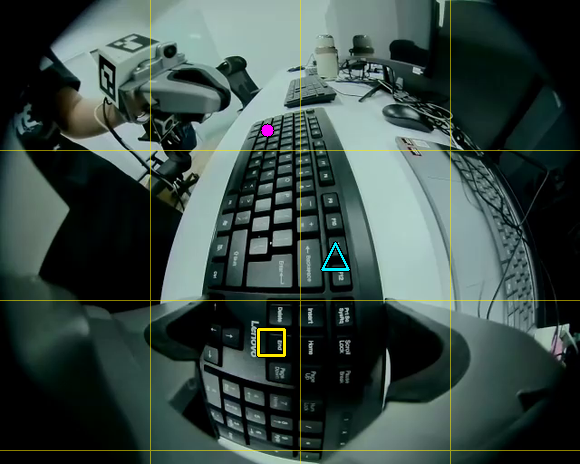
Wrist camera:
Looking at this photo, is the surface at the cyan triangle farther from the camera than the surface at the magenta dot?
no

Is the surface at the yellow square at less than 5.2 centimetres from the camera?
no

